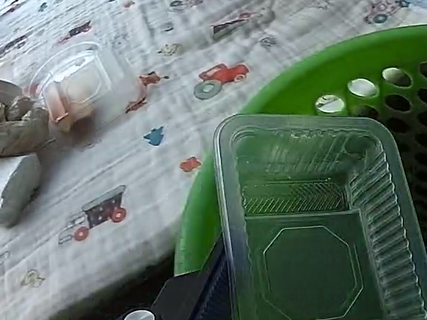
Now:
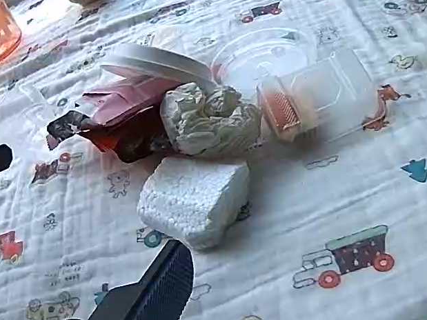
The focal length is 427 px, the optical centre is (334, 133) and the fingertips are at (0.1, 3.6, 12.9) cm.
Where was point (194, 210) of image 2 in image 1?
out of view
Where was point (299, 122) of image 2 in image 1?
[67, 114]
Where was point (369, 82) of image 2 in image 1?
[136, 72]
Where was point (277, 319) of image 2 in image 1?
[47, 270]
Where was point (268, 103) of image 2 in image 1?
[49, 103]
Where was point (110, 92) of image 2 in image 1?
out of view
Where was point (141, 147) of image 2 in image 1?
out of view
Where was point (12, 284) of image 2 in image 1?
out of view
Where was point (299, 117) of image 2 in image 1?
[68, 110]
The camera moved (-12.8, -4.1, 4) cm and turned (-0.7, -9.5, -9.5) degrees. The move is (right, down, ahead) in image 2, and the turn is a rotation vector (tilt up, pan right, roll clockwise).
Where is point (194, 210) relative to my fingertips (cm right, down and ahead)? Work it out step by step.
In image 1: out of view, so can't triangulate
Depth by eye ≈ 23.3 cm
Right of the camera ≈ -8.0 cm
Down from the camera ≈ 4.4 cm
Offset = (right, down, depth) − fingertips = (-8.0, 4.4, 23.3) − (0.1, 3.6, 12.9) = (-8.1, 0.8, 10.4) cm
Would the fingertips close on that exact spot? no
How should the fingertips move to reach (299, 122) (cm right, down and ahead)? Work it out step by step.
In image 1: (67, 114)
Lens distortion: too large to triangulate
Depth by eye ≈ 27.4 cm
Right of the camera = (x − centre x) × depth / focal length = (299 − 334) × 27.4 / 427 = -2.2 cm
Down from the camera = (y − centre y) × depth / focal length = (122 − 133) × 27.4 / 427 = -0.7 cm
Offset = (right, down, depth) − fingertips = (-2.2, -0.7, 27.4) − (0.1, 3.6, 12.9) = (-2.3, -4.3, 14.5) cm
Would the fingertips close on that exact spot? no
